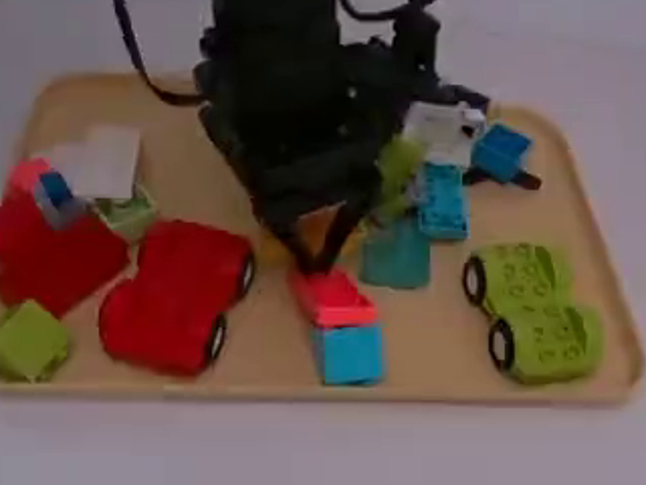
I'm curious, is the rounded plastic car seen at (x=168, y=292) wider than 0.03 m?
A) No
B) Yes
B) Yes
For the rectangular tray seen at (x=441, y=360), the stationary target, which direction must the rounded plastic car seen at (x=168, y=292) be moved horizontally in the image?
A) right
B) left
A) right
